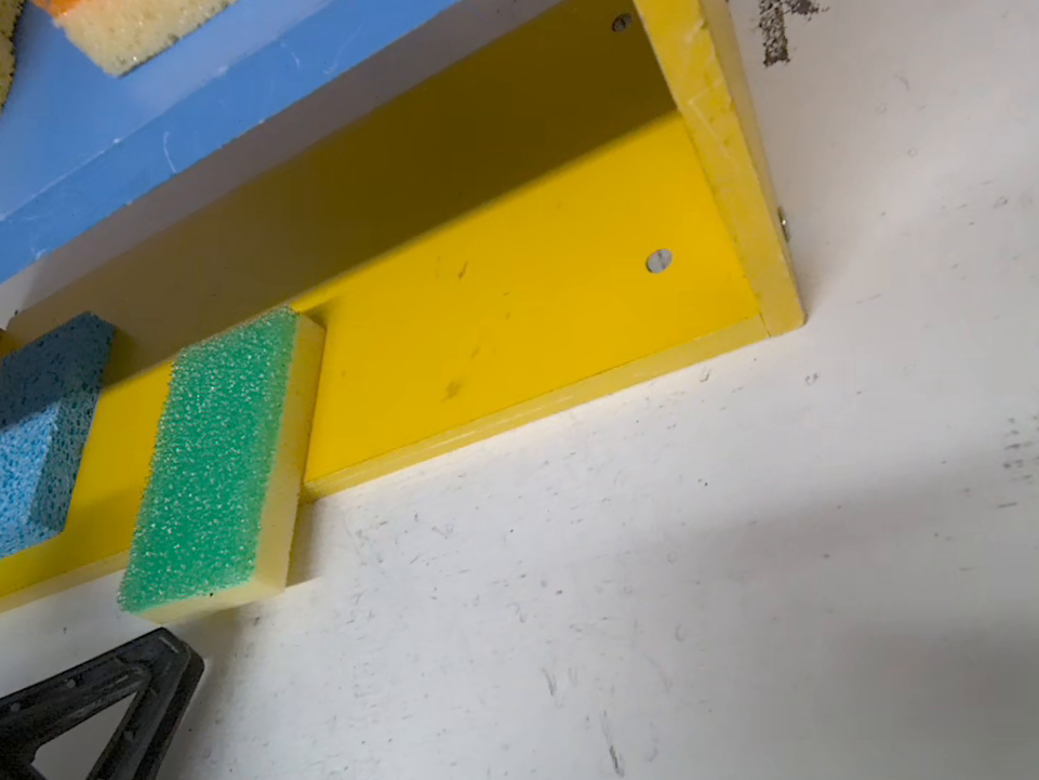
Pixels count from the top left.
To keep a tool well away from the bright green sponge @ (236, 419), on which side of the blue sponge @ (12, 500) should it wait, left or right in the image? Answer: left
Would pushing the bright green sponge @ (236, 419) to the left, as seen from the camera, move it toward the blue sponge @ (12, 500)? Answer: yes
